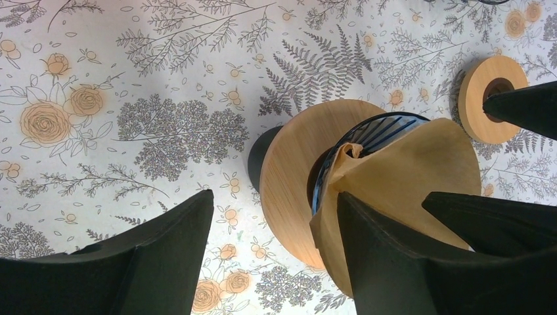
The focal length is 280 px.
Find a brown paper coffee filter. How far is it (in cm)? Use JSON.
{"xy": [426, 163], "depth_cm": 13.6}
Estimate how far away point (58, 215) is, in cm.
27.2
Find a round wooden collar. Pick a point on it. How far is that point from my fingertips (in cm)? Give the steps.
Where the fingertips would meet: pixel (275, 196), depth ≈ 14.9 cm
Round wooden collar: pixel (314, 130), depth ≈ 18.4 cm
Forward = object depth - fingertip depth = 18.4 - 14.9 = 3.5 cm
Right of the fingertips ≈ 2.5 cm
Down from the fingertips ≈ -3.8 cm
Straight-line distance = √(forward² + right² + down²) = √(3.5² + 2.5² + (-3.8)²) = 5.7 cm
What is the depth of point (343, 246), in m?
0.130
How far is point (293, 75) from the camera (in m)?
0.325
